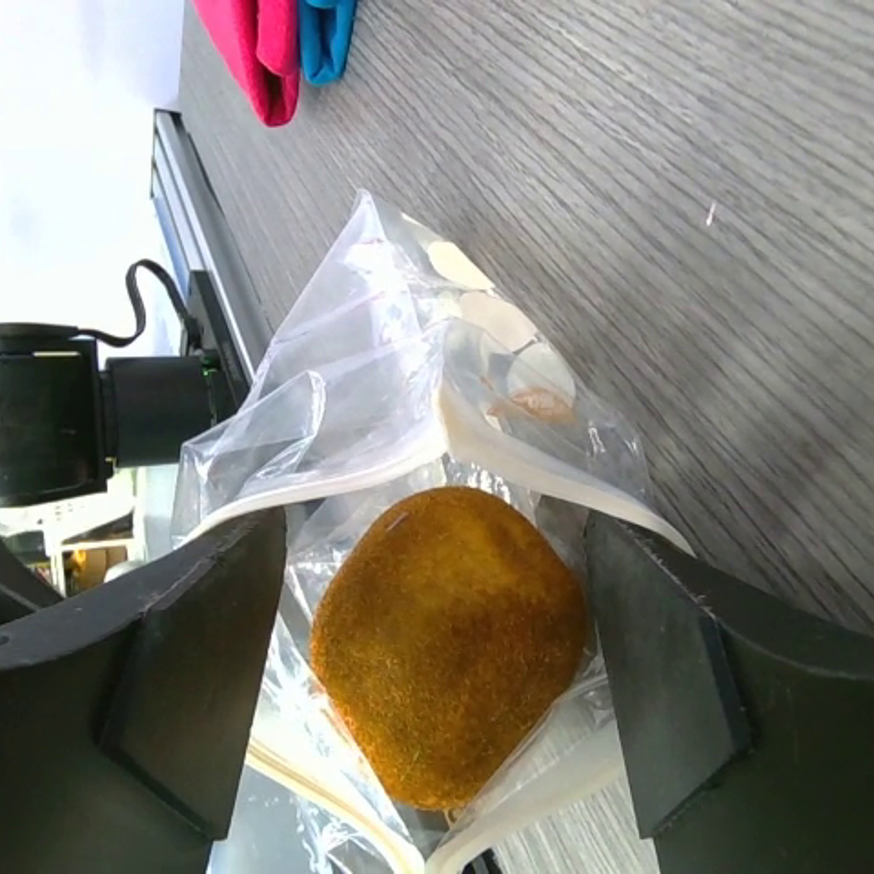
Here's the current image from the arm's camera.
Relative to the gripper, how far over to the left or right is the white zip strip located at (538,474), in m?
Right by 0.018 m.
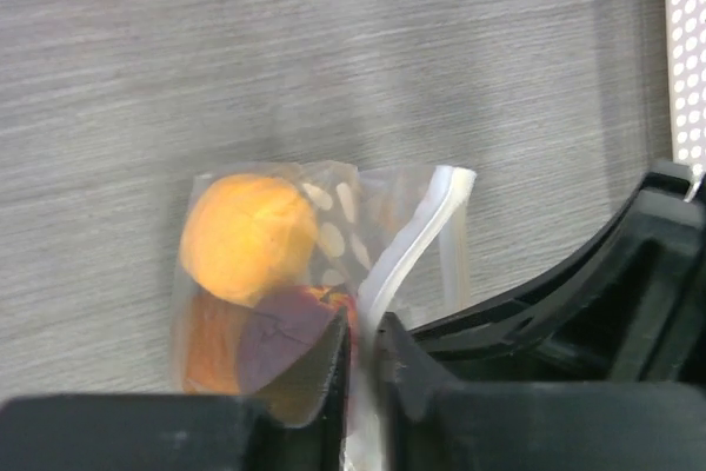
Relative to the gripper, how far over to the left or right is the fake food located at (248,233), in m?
Left by 0.053 m.
